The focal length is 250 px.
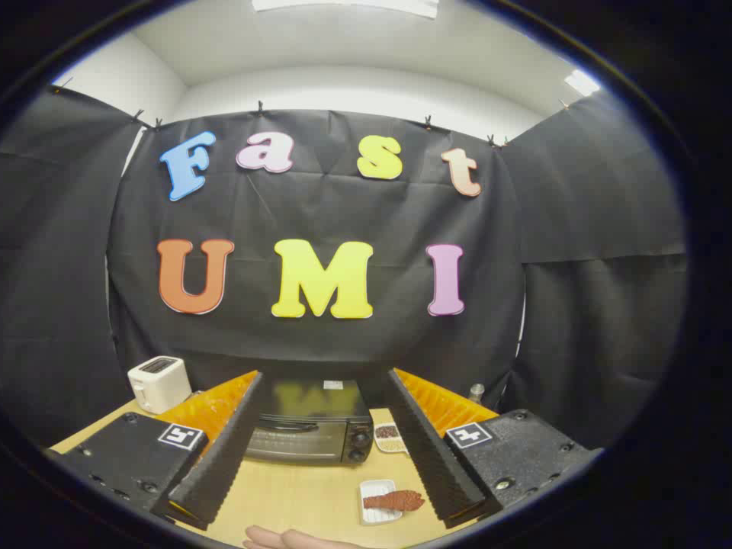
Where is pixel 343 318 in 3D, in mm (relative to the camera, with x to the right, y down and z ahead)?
(-78, 179, 860)

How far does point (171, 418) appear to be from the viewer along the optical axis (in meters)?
0.062

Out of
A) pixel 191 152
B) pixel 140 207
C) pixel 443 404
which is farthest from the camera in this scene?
pixel 191 152

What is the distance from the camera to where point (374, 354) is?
85.5cm

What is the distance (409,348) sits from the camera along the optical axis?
34.78 inches

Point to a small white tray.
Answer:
[376, 512]

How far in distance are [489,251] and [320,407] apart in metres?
0.950

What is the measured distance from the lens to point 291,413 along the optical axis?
421 millimetres

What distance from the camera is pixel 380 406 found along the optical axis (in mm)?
839

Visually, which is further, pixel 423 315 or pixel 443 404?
pixel 423 315

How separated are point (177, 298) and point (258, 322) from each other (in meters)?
0.346

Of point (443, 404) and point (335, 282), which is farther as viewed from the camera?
point (335, 282)

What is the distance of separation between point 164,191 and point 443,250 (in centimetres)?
121.2

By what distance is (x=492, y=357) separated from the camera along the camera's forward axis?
94.5 cm

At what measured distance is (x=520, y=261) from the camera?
3.308ft

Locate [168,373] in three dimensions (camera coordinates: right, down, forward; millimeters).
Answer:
(-600, 362, 517)

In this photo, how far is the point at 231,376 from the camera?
729 mm

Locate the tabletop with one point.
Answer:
(297, 496)

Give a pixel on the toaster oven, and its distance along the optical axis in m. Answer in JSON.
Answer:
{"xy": [310, 427], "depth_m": 0.379}

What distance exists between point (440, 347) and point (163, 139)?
1697 mm
